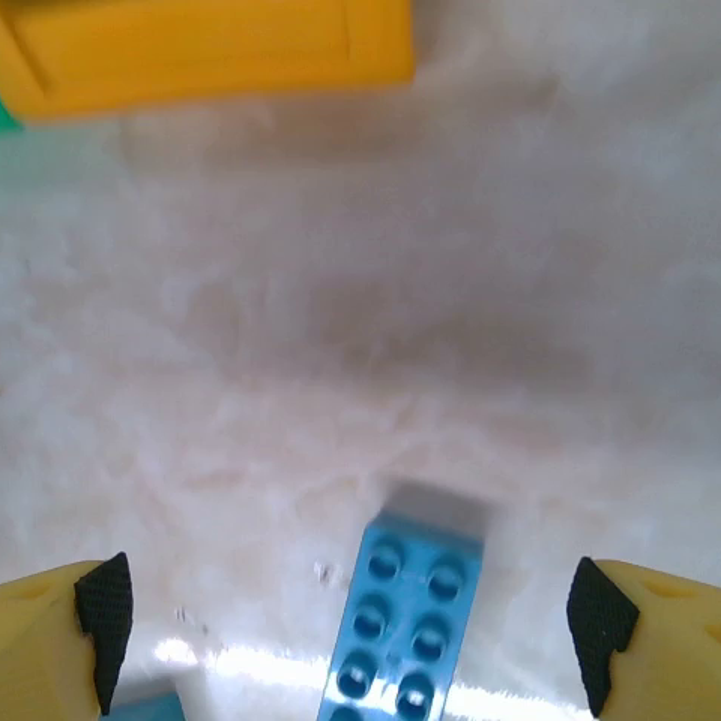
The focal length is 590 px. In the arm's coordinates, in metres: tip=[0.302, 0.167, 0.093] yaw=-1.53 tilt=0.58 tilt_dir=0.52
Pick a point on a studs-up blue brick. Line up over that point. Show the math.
Studs-up blue brick: pixel (415, 571)
Going straight down, the gripper lands at: (427, 503)
Gap right in the picture ≈ -0.001 m
Gap up in the picture ≈ -0.015 m
Picture right, in the arm's axes = (cos(yaw), sin(yaw)) = (cos(-1.53), sin(-1.53)) = (0.041, -0.999)
Picture up, in the arm's axes = (-sin(yaw), cos(yaw)) = (0.999, 0.041)
Move = gap right · picture right + gap up · picture up = -0.001 · (0.041, -0.999) + (-0.015) · (0.999, 0.041) = (-0.015, 0.000) m
New position = tip + move = (0.302, 0.167) + (-0.015, 0.000) = (0.287, 0.167) m
Length of the move = √((-0.015)² + 0.000²) = 0.015 m
Lined up before moving (within 0.02 m)? 0.015 < 0.02, so yes
